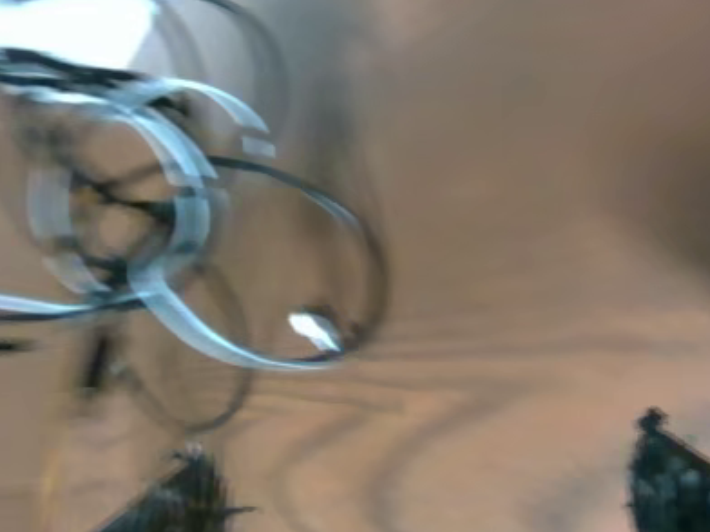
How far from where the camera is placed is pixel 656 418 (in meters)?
0.155

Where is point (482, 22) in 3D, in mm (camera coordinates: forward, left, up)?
(241, -53, 101)

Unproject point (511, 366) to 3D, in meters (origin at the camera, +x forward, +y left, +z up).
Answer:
(0.203, -0.056, -0.036)

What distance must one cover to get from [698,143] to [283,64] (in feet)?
0.987

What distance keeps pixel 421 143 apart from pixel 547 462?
147 mm

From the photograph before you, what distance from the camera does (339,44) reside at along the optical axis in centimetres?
34.3

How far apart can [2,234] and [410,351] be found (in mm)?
869

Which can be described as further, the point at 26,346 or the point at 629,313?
the point at 26,346

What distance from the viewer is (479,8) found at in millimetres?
244

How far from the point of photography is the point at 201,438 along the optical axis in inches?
16.88

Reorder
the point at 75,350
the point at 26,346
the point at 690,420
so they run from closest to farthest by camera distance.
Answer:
the point at 690,420 → the point at 75,350 → the point at 26,346

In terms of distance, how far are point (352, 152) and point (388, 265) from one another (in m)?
0.073

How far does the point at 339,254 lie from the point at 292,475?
122 mm

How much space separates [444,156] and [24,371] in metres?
0.856

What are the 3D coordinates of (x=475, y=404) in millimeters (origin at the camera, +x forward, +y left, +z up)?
(215, -45, -52)

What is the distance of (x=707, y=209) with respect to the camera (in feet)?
0.501

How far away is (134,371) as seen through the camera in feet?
1.934

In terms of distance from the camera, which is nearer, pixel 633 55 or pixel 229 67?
pixel 633 55

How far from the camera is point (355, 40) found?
12.87 inches

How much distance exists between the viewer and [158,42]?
699 millimetres

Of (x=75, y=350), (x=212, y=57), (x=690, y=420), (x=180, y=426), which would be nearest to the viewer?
(x=690, y=420)

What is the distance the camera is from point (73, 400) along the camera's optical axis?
81.0cm
